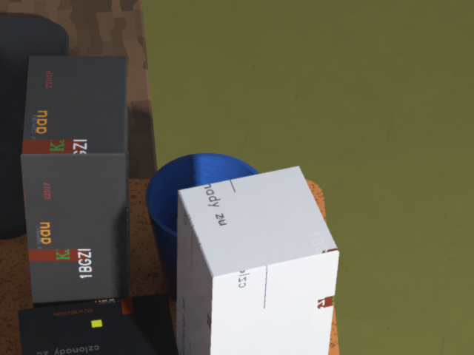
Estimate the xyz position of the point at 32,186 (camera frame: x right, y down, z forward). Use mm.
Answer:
(-117, 5, 997)

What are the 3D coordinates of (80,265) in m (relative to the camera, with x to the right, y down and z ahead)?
(-0.094, 0.053, 1.048)

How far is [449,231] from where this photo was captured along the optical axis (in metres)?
2.157

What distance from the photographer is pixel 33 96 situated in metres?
1.012

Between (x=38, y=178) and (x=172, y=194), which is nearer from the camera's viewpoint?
(x=38, y=178)

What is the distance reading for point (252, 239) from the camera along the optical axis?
0.928 m

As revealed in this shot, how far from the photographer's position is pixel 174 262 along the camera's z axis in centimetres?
110.1

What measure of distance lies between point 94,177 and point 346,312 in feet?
3.607

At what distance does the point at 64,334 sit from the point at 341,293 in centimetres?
105.9

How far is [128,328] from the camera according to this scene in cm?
105.2

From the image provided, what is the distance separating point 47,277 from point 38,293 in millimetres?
16

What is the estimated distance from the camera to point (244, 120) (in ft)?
7.488

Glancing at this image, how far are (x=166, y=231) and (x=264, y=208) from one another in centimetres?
14.7

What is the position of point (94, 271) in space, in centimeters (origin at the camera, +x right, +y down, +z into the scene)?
(-8.6, 5.6, 105.2)

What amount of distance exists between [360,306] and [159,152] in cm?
35.0

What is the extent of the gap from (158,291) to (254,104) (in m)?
1.170

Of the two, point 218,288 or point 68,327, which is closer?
point 218,288

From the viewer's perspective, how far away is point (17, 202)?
1.186m

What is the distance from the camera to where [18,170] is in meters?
1.207

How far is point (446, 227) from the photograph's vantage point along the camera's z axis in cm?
216.1

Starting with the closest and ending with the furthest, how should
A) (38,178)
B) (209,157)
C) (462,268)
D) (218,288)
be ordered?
(218,288) → (38,178) → (209,157) → (462,268)

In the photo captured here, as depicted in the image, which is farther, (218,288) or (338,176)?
(338,176)

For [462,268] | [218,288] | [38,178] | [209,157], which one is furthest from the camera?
[462,268]
